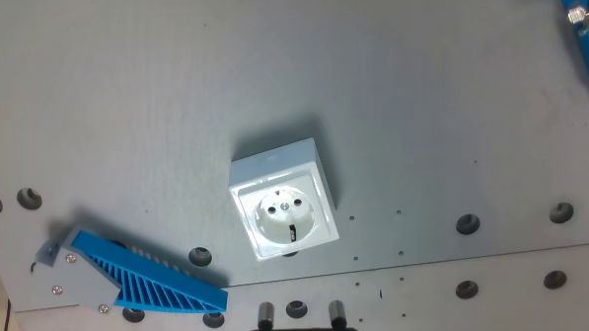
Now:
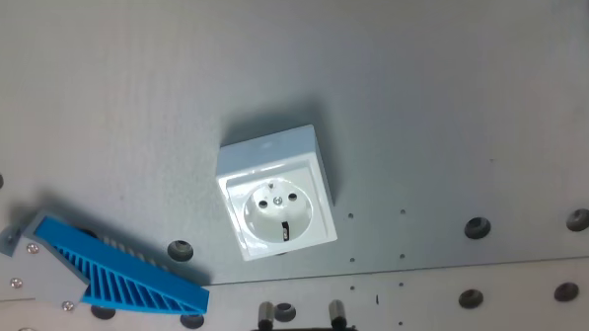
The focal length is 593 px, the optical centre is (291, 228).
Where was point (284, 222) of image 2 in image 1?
[291, 225]
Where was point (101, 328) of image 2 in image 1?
[132, 330]
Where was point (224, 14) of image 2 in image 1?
[230, 45]
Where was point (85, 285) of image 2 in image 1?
[118, 289]
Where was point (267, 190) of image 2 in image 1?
[275, 197]
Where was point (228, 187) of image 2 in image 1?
[240, 196]
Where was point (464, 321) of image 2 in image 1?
[461, 311]
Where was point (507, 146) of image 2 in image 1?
[489, 149]
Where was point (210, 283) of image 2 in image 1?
[228, 284]
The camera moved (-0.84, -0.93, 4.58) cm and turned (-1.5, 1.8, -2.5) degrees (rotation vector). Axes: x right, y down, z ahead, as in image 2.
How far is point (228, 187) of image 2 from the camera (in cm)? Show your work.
Match in image 1: (240, 196)
Lens distortion: small
With the camera's turn undone = (240, 196) rotated by (1.5, -1.8, 2.5) degrees = (223, 178)
Parallax in y = 178 - 187 = -9 px, too small to triangulate
Depth by eye ~ 34.6 cm
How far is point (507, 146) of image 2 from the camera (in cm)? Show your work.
Match in image 1: (489, 149)
Lens distortion: small
With the camera's turn undone = (489, 149) rotated by (1.5, -1.8, 2.5) degrees = (473, 142)
Parallax in x = 473 - 507 = -34 px
Pixels from centre = 473 - 291 = 182 px
Depth = (focal length * move right - pixels from centre * move ahead) / parallax = (593 * (-0.84) - 182 * 4.58) / (-34) = (-498.12 - 833.56) / (-34) = -1331.68 / (-34) = 39.2 cm
